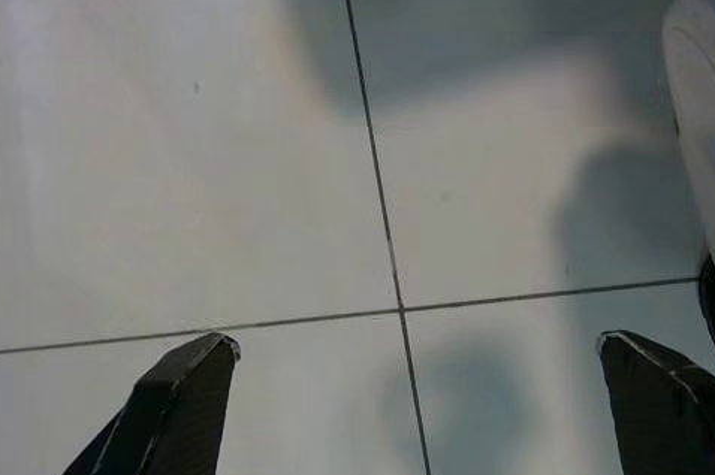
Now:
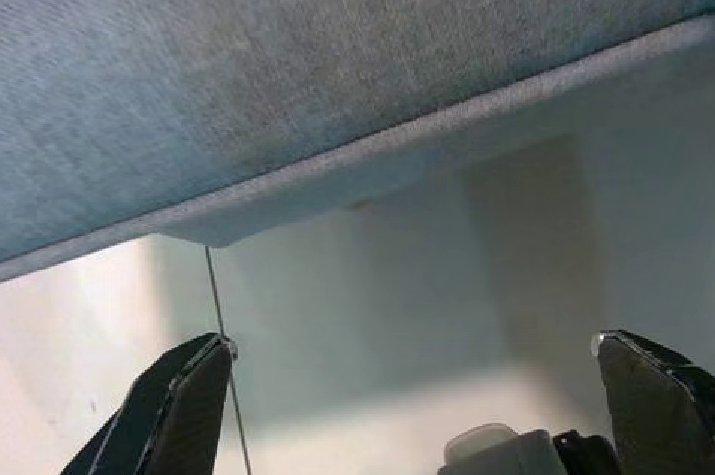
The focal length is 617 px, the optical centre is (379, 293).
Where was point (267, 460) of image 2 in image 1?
[392, 140]
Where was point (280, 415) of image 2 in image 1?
[409, 86]
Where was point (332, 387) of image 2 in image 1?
[473, 47]
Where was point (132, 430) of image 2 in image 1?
on the gripper
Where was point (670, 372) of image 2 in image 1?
on the gripper
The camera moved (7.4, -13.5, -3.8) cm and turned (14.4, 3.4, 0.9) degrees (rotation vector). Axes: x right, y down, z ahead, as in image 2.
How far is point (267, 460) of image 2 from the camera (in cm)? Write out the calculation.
In image 1: (392, 140)
Lens distortion: small
With the camera's turn undone = (392, 140) rotated by (-14.4, -3.4, -0.9) degrees = (354, 298)
Shift in y = 298 − 460 = -162 px
Pixels from centre = 298 − 293 = 5 px
Depth = (focal length × move down − pixels from centre × move ahead) ÷ shift = (617 × (-13.5) − 5 × (-3.8)) ÷ (-162) = (-8329.5 − (-19)) ÷ (-162) = -8310.5 ÷ (-162) = 51.3 cm
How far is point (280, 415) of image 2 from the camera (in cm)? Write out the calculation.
In image 1: (409, 86)
Lens distortion: small
With the camera's turn undone = (409, 86) rotated by (-14.4, -3.4, -0.9) degrees = (370, 248)
Shift in y = 248 − 415 = -167 px
Pixels from centre = 248 − 293 = -45 px
Depth = (focal length × move down − pixels from centre × move ahead) ÷ shift = (617 × (-13.5) − (-45) × (-3.8)) ÷ (-167) = (-8329.5 − 171) ÷ (-167) = -8500.5 ÷ (-167) = 50.9 cm
